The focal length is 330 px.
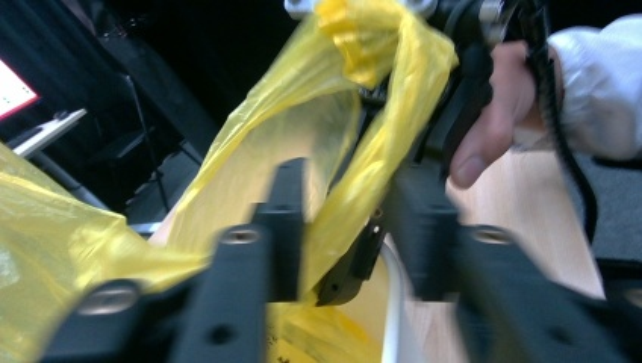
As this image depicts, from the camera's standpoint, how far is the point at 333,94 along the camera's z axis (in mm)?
150

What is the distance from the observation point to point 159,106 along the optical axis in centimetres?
142.2

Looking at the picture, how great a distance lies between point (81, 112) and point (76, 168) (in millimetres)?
477

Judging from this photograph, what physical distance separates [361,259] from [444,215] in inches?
2.80

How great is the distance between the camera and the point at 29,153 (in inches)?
53.07

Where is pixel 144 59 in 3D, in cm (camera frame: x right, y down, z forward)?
(-70.0, -48.4, 129.2)

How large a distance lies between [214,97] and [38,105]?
1.00 meters

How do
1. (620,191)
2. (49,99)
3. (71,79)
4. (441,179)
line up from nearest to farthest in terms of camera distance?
1. (441,179)
2. (620,191)
3. (49,99)
4. (71,79)

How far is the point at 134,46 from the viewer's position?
1.26m

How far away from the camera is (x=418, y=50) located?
0.315 feet

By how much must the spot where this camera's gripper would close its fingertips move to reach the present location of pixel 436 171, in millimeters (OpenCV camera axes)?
(38, -12, 21)

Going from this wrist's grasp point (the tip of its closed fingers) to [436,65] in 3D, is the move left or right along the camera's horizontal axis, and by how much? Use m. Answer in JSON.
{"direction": "right", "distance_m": 0.025}

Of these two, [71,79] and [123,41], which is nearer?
[123,41]

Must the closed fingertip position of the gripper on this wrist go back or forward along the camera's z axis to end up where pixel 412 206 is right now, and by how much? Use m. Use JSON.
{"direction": "back", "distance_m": 0.032}

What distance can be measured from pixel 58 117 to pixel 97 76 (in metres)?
0.64

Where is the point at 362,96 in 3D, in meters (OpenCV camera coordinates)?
(0.019, -0.039, 0.148)

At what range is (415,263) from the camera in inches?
3.20

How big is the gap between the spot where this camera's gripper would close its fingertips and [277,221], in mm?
39

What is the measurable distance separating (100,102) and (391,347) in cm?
239.6

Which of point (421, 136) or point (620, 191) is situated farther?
point (620, 191)

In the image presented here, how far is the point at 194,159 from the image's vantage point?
83.27 inches

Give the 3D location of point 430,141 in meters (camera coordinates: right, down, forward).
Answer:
(0.045, -0.017, 0.137)

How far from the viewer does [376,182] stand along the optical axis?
3.86 inches

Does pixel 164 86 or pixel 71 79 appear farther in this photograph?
pixel 71 79

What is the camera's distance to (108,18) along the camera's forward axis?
3.958ft

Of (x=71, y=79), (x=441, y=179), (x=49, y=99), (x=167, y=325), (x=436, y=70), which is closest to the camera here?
(x=167, y=325)

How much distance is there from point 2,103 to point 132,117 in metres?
0.66
